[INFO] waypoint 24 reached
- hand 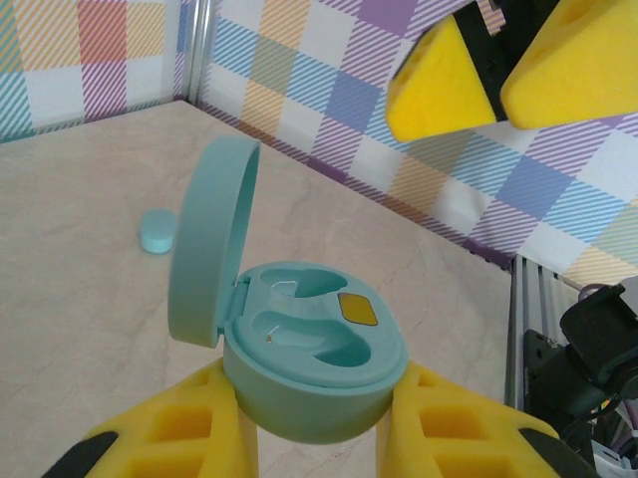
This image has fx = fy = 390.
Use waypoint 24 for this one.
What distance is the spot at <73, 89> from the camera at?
Approx. 601 millimetres
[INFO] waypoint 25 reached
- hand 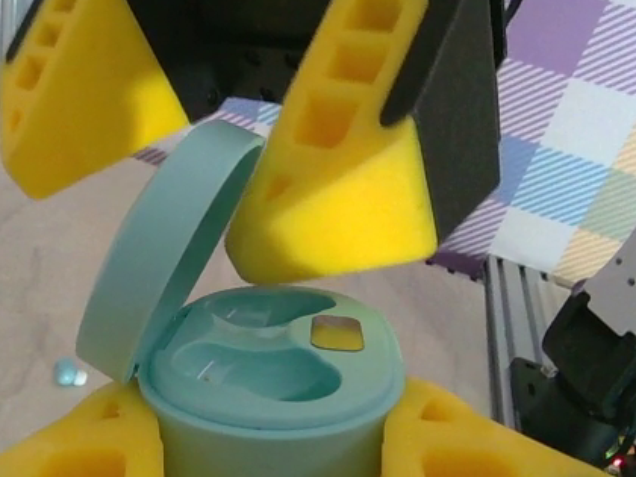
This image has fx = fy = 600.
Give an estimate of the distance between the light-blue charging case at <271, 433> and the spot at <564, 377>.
Approx. 490 millimetres
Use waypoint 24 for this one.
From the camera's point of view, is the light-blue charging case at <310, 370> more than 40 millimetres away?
Yes
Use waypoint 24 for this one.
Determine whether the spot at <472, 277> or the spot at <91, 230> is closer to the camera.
The spot at <91, 230>
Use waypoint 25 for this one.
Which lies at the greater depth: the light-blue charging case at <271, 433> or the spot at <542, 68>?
The spot at <542, 68>
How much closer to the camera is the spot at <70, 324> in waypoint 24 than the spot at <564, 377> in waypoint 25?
157 millimetres
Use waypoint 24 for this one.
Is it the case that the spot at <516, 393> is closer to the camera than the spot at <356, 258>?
Yes
